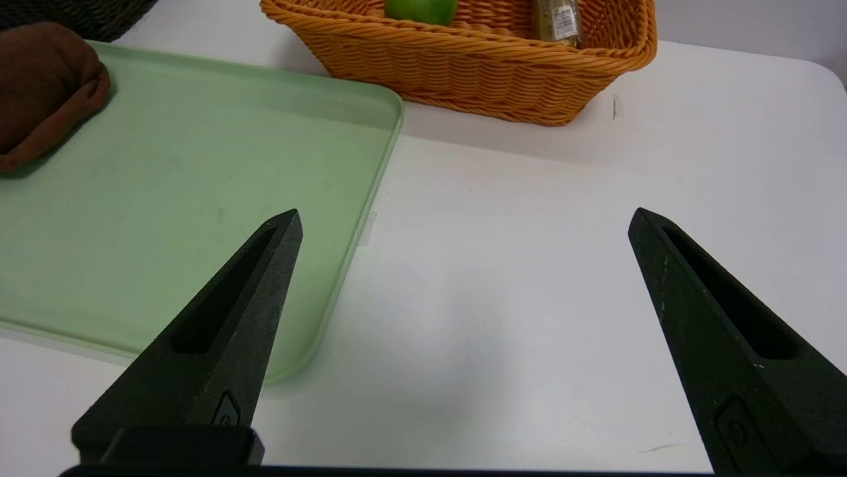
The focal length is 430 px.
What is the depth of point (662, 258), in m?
0.11
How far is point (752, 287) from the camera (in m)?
0.29
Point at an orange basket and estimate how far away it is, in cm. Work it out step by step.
Location: (477, 80)
Edge pixels: (321, 63), (650, 63)
Span in pixels = 650 − 321 = 329 px
True span ≈ 25.8 cm
Distance = focal length × true span ÷ span in pixels = 430 × 25.8 ÷ 329 = 33.7 cm
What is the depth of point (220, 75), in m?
0.40
